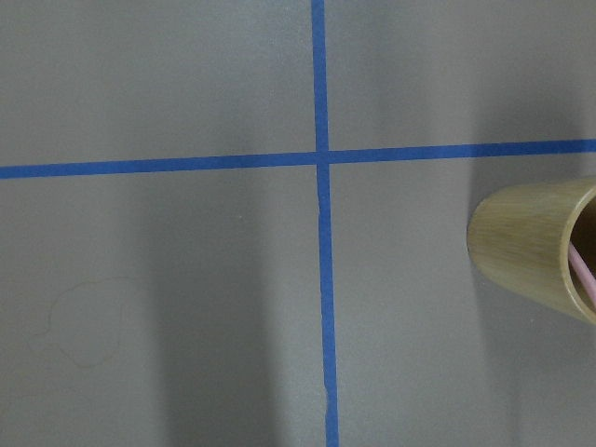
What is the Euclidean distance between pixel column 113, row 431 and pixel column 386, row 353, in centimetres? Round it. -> Approximately 23 cm.
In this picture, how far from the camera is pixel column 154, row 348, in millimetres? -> Estimated at 349 mm.
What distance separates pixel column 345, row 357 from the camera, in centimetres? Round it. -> 34 cm from the camera.
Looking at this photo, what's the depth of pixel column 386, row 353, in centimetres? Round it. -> About 34 cm from the camera.
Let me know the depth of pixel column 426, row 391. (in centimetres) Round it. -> The camera is 34 cm from pixel column 426, row 391.
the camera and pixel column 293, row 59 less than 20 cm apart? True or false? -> False.
